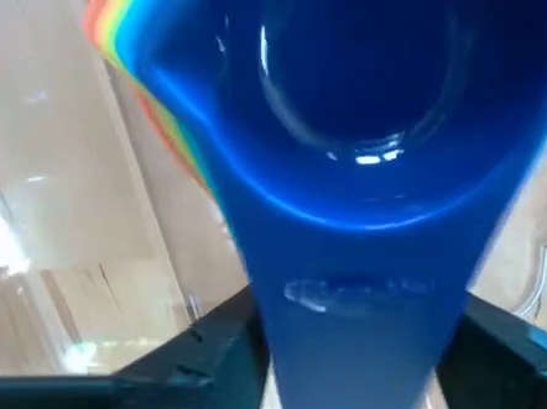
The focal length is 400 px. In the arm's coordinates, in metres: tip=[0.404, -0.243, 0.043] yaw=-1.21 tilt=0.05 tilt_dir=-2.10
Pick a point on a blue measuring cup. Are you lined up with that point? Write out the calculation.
Blue measuring cup: at (363, 184)
Where the gripper would land: (353, 291)
Gap right in the picture ≈ -0.003 m
Gap up in the picture ≈ 0.037 m
Picture right, in the arm's axes = (cos(yaw), sin(yaw)) = (cos(-1.21), sin(-1.21)) = (0.353, -0.936)
Picture up, in the arm's axes = (-sin(yaw), cos(yaw)) = (0.936, 0.353)
Move = gap right × picture right + gap up × picture up = -0.003 × (0.353, -0.936) + 0.037 × (0.936, 0.353) = (0.034, 0.016) m
Goal = tip + move = (0.404, -0.243) + (0.034, 0.016) = (0.438, -0.227) m
Distance to move = √(0.034² + 0.016²) = 0.038 m
Lined up (within 0.02 m)? 0.038 ≥ 0.02, so no
